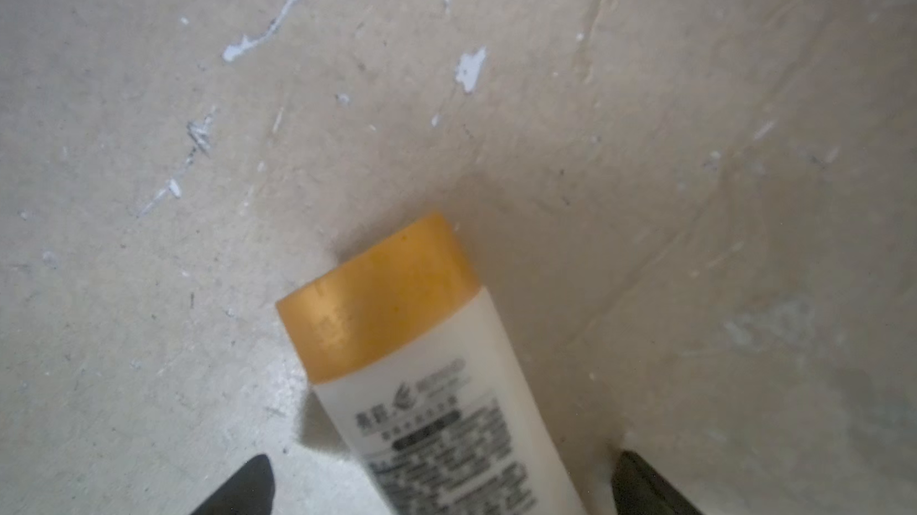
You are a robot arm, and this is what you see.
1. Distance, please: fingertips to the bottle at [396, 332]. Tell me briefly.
The gap from the gripper tips to the bottle at [396, 332] is around 4.6 centimeters.
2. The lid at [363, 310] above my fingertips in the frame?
Yes.
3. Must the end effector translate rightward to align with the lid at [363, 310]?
No
